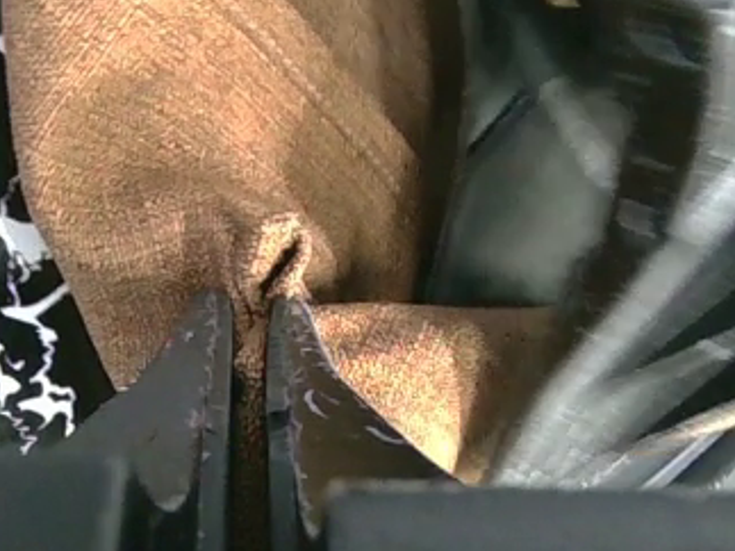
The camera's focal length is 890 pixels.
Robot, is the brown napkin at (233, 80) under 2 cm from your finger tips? No
